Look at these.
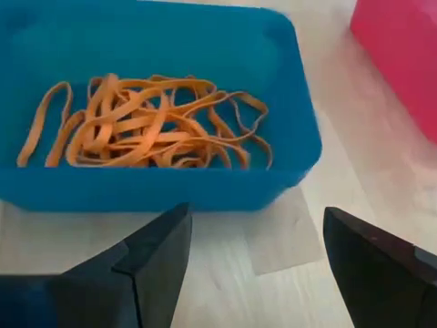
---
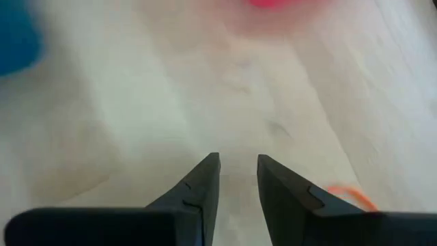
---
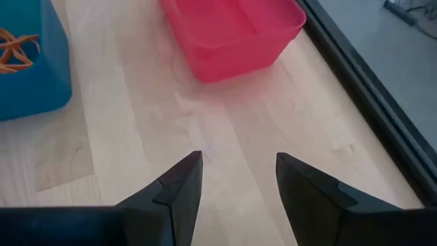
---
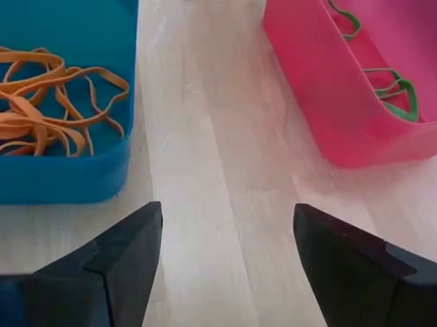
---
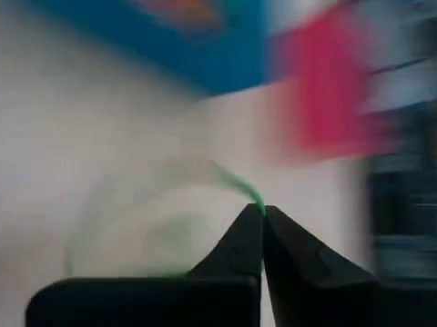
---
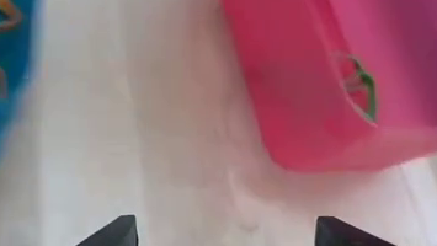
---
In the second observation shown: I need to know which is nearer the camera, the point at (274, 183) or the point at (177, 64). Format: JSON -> {"result": "point at (274, 183)"}
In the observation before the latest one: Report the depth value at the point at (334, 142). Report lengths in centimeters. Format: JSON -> {"result_cm": 32}
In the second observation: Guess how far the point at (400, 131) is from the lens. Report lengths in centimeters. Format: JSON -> {"result_cm": 18}
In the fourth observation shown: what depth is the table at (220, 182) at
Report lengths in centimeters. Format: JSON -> {"result_cm": 19}
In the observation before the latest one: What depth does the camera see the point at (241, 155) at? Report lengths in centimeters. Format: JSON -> {"result_cm": 29}
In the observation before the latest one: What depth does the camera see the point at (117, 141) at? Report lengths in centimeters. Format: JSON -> {"result_cm": 20}
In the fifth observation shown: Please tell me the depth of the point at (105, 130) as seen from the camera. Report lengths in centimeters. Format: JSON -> {"result_cm": 20}
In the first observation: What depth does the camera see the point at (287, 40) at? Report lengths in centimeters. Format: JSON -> {"result_cm": 19}
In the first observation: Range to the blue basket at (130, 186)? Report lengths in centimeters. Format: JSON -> {"result_cm": 16}
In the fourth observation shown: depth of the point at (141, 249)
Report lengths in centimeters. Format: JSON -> {"result_cm": 8}
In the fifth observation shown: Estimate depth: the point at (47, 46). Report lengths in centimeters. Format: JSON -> {"result_cm": 18}
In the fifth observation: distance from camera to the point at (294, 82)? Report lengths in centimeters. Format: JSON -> {"result_cm": 37}
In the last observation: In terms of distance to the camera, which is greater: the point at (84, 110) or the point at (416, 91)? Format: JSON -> {"result": "point at (416, 91)"}
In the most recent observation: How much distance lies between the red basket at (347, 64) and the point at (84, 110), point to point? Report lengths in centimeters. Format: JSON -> {"result_cm": 21}
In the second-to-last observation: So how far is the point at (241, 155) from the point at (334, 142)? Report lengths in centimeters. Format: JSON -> {"result_cm": 11}
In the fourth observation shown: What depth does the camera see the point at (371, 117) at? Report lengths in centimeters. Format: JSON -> {"result_cm": 16}
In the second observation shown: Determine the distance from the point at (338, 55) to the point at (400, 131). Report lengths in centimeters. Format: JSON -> {"result_cm": 8}
